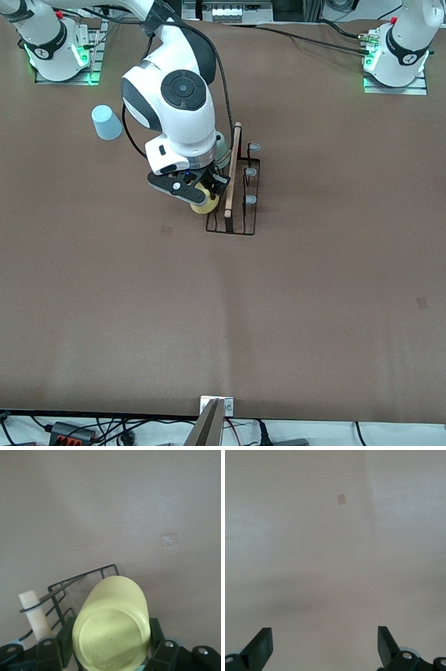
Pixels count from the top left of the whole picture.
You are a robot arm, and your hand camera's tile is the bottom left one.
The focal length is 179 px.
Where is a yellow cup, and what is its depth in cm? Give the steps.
Location: (112, 627)
Edge pixels: (74, 623), (149, 623)
Size in the image = 149 - 74 = 75 px
Actual size ≈ 5.3 cm
Depth = focal length · actual size / size in the image = 179 · 5.3 / 75 = 12.6 cm
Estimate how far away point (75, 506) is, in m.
0.32
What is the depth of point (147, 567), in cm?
32.5
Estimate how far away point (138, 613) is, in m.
0.12
